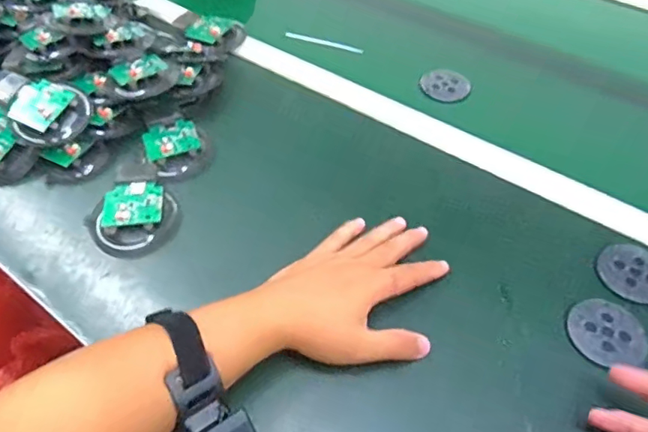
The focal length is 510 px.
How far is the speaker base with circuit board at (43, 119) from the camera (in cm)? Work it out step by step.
Edges: (6, 113), (91, 113)
Real size ≈ 9.8 cm
Size in pixels = 91 - 6 = 85 px
Depth = focal length * real size / size in pixels = 510 * 9.8 / 85 = 58.8 cm
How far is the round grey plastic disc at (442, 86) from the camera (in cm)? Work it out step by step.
Edges: (420, 78), (470, 94)
Real size ≈ 6.8 cm
Size in pixels = sqrt((470 - 420)^2 + (94 - 78)^2) = 52 px
Depth = focal length * real size / size in pixels = 510 * 6.8 / 52 = 66.7 cm
